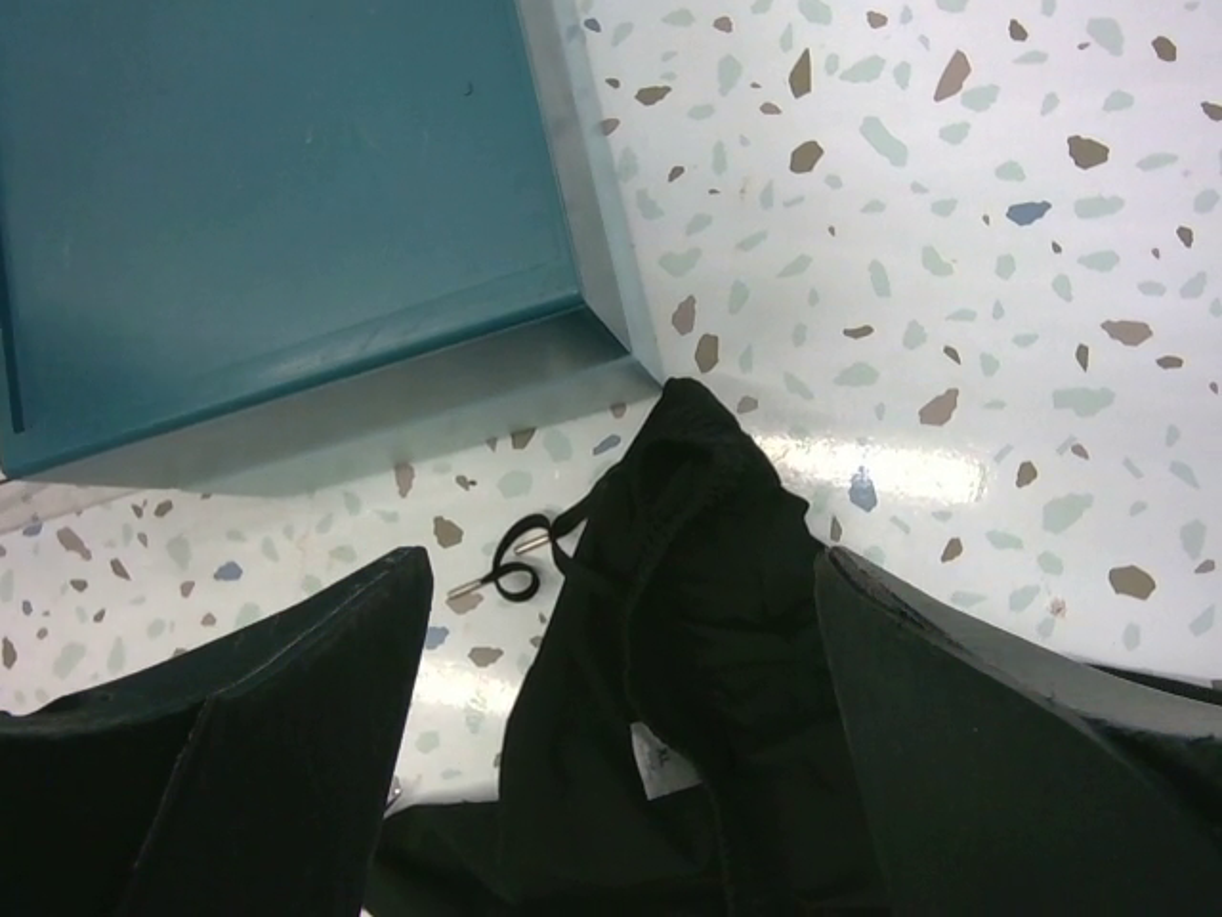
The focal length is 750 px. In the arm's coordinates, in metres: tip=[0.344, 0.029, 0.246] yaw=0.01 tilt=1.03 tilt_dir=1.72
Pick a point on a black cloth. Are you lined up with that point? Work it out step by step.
Black cloth: at (684, 629)
Spot straight below the gripper: (719, 569)
Gap right in the image ~ -0.017 m
Gap up in the image ~ -0.027 m
Image right, in the arm's axes = (cos(yaw), sin(yaw)) = (cos(0.01), sin(0.01)) = (1.000, 0.010)
Image up, in the arm's axes = (-sin(yaw), cos(yaw)) = (-0.010, 1.000)
Move = gap right * image right + gap up * image up = -0.017 * (1.000, 0.010) + (-0.027) * (-0.010, 1.000) = (-0.017, -0.027) m
Goal = tip + move = (0.344, 0.029) + (-0.017, -0.027) = (0.327, 0.002) m
Length of the move = sqrt((-0.017)**2 + (-0.027)**2) = 0.032 m
Lined up (within 0.02 m)? 0.032 >= 0.02, so no
